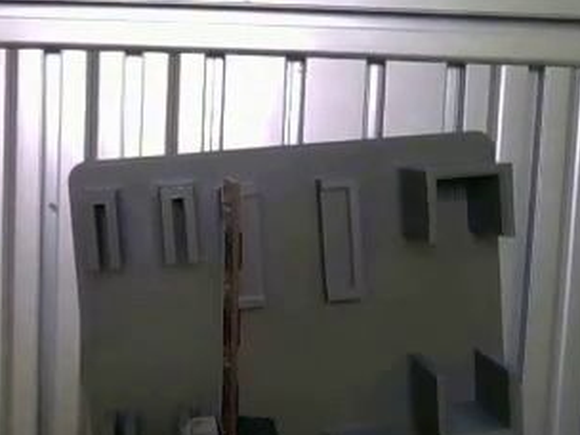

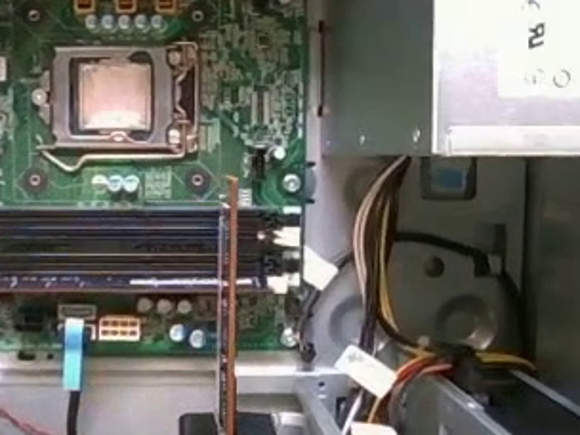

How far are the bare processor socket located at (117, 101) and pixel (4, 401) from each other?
6.3 inches
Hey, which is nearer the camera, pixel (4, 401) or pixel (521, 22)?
pixel (521, 22)
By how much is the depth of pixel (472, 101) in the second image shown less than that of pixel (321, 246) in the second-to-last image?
6.2 inches
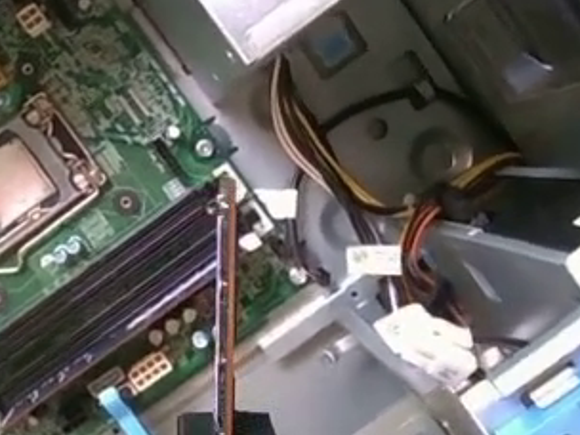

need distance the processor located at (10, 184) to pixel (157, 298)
3.3 inches
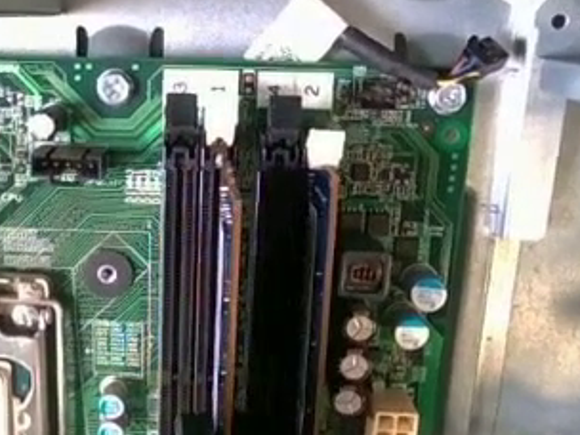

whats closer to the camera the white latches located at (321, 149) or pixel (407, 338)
the white latches located at (321, 149)
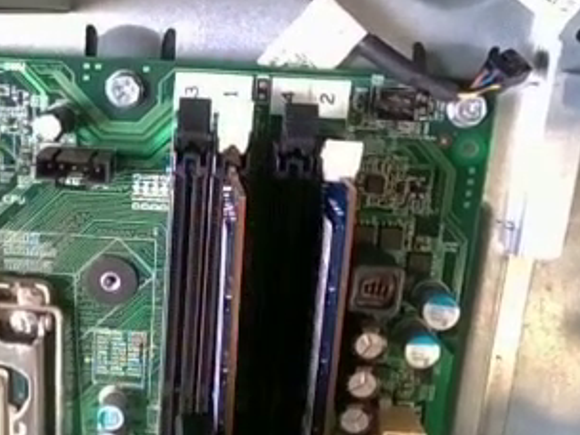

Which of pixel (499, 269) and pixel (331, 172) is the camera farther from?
pixel (499, 269)
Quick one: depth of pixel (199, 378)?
6.6 inches
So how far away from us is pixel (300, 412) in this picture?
6.3 inches
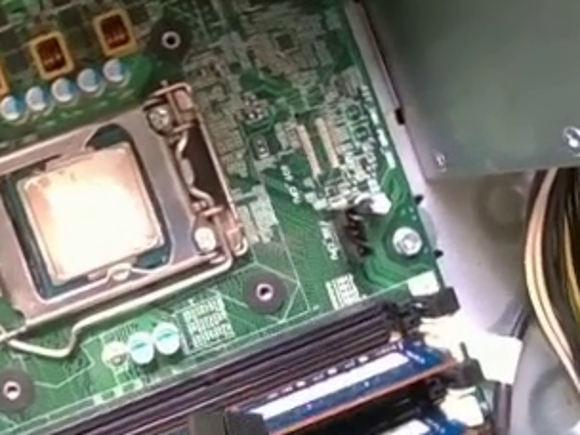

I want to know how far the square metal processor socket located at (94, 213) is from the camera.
7.8 inches
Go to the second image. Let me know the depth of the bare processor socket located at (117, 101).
13.2 inches
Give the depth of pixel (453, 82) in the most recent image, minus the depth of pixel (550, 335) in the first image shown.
-8.1 inches
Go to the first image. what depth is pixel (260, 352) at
14.7 inches
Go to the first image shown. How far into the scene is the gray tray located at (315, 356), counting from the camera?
14.9 inches
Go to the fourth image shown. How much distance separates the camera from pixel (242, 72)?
6.5 inches
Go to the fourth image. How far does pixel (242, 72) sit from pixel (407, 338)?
2.8 inches
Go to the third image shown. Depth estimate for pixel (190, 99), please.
13.7 inches
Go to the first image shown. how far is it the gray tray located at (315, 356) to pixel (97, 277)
4.5 inches
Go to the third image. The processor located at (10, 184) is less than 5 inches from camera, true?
no
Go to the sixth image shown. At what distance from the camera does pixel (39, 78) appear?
7.8 inches
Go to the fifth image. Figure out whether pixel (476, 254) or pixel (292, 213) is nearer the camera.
pixel (292, 213)
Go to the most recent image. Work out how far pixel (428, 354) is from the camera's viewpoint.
7.9 inches
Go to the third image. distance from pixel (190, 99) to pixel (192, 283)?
3.4 inches
